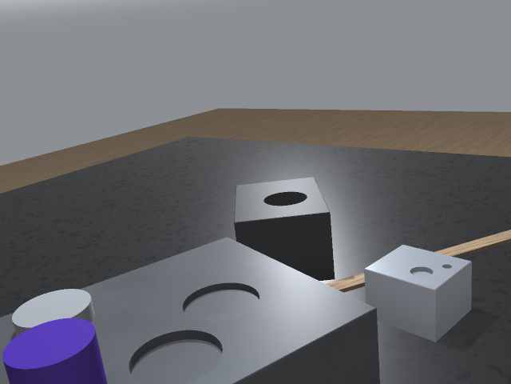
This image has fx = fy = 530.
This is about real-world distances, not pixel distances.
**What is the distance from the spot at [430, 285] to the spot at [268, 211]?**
around 6.8 in

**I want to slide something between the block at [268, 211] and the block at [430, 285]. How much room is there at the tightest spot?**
around 2.4 in

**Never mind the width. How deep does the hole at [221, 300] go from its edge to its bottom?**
around 0.2 in

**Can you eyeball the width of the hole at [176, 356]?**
around 2.1 in

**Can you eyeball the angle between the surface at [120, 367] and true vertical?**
around 90°

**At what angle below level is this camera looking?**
around 17°

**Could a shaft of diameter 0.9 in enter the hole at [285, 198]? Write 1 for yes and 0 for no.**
1

